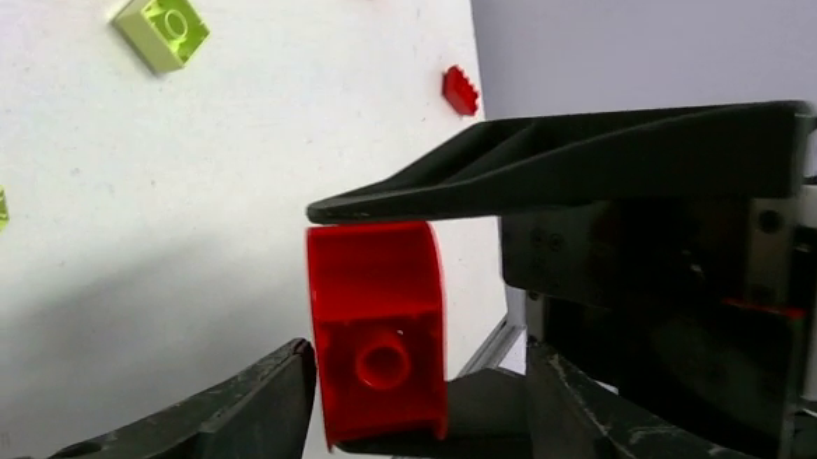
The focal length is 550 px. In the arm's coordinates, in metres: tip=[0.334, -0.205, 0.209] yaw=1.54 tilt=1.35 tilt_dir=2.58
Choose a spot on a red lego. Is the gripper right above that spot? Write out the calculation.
Red lego: at (374, 274)
Going straight down, the gripper lands at: (3, 350)
Error right in the image ≈ -0.021 m, after correcting for the viewing angle (in raw pixels, the point is right of the landing spot)
Error up in the image ≈ 0.018 m
Image right, in the arm's axes = (cos(yaw), sin(yaw)) = (cos(1.54), sin(1.54)) = (0.031, 1.000)
Image up, in the arm's axes = (-sin(yaw), cos(yaw)) = (-1.000, 0.031)
Move = error right * image right + error up * image up = -0.021 * (0.031, 1.000) + 0.018 * (-1.000, 0.031) = (-0.019, -0.020) m
Goal = tip + move = (0.334, -0.205) + (-0.019, -0.020) = (0.315, -0.225) m
Distance to move = sqrt((-0.019)^2 + (-0.020)^2) = 0.028 m
Lined up (within 0.02 m)? 0.028 >= 0.02, so no
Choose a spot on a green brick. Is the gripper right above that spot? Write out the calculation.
Green brick: at (160, 23)
Going straight down, the gripper lands at: (3, 350)
Error right in the image ≈ 0.043 m
Error up in the image ≈ 0.164 m
Image right, in the arm's axes = (cos(yaw), sin(yaw)) = (cos(1.54), sin(1.54)) = (0.031, 1.000)
Image up, in the arm's axes = (-sin(yaw), cos(yaw)) = (-1.000, 0.031)
Move = error right * image right + error up * image up = 0.043 * (0.031, 1.000) + 0.164 * (-1.000, 0.031) = (-0.163, 0.048) m
Goal = tip + move = (0.334, -0.205) + (-0.163, 0.048) = (0.171, -0.157) m
Distance to move = sqrt((-0.163)^2 + 0.048^2) = 0.170 m
Lined up (within 0.02 m)? 0.170 >= 0.02, so no
